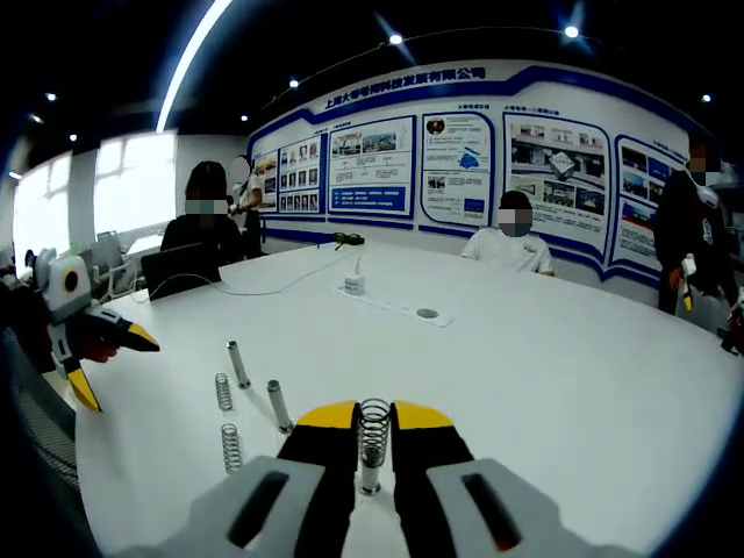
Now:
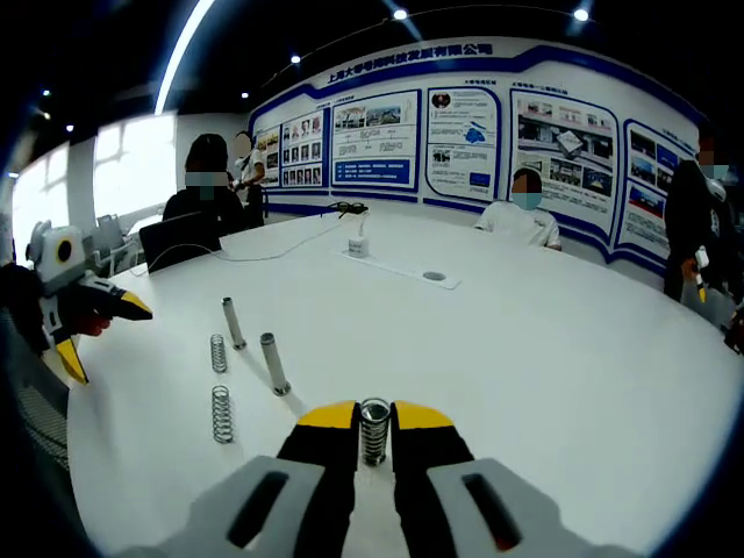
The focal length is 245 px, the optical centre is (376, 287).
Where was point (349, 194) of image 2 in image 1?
[345, 221]
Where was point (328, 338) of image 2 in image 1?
[327, 379]
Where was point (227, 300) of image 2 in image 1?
[232, 344]
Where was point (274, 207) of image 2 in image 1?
[272, 232]
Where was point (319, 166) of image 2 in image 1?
[316, 193]
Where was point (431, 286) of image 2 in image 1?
[425, 324]
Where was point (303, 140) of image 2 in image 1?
[301, 165]
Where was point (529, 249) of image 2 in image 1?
[521, 277]
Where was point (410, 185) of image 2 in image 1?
[406, 212]
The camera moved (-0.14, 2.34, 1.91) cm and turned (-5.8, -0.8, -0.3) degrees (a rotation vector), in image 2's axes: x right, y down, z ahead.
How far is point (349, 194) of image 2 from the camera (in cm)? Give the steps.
Same point in image 1: (345, 221)
Lens distortion: small
Corrected for the turn = (345, 221) rotated by (5.8, 0.8, 0.3) degrees = (348, 194)
Shift in x = 348 − 349 = -1 px, too small to triangulate
Estimated depth ≈ 275.4 cm
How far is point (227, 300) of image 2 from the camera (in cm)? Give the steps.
Same point in image 1: (232, 344)
Lens distortion: too large to triangulate
Estimated depth ≈ 21.6 cm
